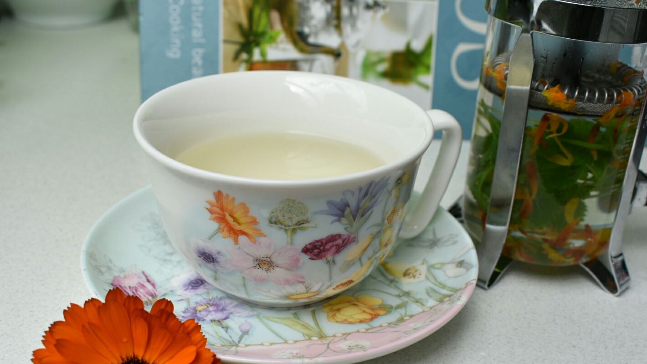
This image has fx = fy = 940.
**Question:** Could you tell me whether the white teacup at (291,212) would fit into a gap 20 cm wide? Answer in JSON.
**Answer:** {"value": true}

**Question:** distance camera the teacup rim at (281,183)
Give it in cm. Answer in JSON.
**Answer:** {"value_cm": 30.8}

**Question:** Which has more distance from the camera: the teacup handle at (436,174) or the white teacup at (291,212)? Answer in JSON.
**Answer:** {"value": "teacup handle"}

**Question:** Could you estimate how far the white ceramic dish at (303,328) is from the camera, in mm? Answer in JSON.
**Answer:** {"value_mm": 353}

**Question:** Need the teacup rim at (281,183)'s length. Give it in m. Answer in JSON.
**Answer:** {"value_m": 0.100}

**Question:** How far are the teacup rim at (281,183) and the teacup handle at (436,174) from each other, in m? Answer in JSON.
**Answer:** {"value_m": 0.098}

